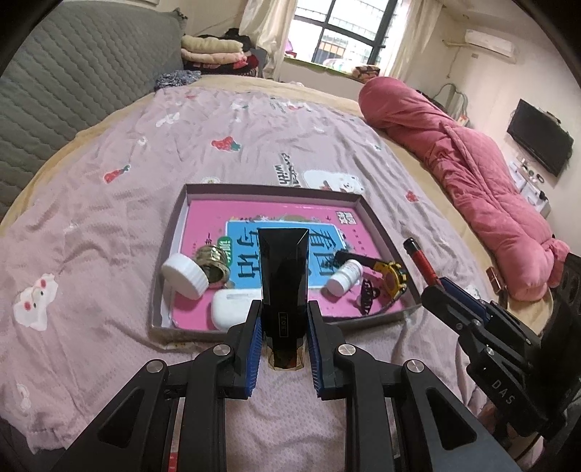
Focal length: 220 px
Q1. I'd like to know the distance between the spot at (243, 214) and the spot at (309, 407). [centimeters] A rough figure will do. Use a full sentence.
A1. The segment joining the spot at (243, 214) and the spot at (309, 407) has a length of 27 centimetres.

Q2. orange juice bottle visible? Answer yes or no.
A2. no

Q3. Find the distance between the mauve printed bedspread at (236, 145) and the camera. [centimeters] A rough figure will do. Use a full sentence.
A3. The mauve printed bedspread at (236, 145) lies at roughly 48 centimetres from the camera.

